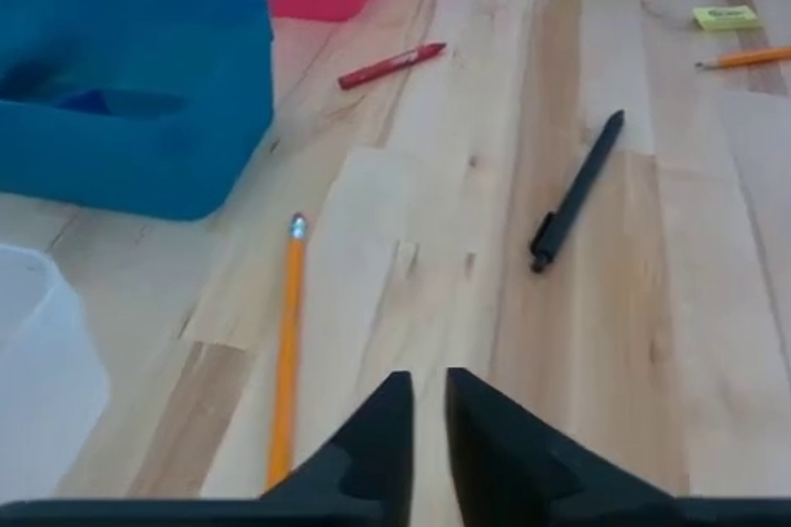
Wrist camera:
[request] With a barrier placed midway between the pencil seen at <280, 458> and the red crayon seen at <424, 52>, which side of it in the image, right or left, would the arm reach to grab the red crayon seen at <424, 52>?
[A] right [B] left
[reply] A
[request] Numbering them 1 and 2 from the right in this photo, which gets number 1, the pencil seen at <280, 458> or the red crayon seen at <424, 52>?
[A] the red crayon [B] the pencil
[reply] A
